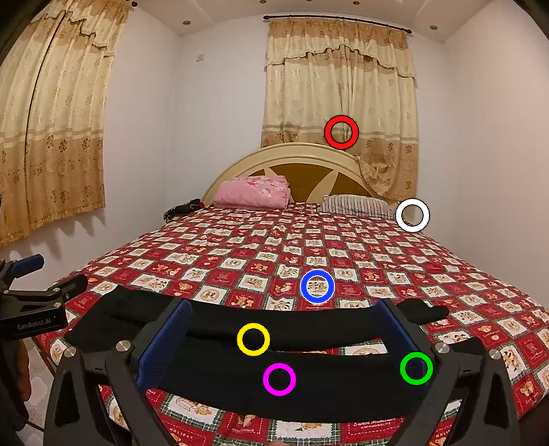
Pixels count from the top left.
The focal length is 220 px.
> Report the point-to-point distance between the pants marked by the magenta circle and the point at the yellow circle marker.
about 10.7cm
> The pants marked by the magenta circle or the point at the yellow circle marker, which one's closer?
the pants marked by the magenta circle
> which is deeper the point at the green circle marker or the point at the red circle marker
the point at the red circle marker
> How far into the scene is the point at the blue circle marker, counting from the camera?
about 59.6cm
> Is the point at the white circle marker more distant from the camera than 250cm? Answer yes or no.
no
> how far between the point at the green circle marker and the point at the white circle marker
about 214.9cm
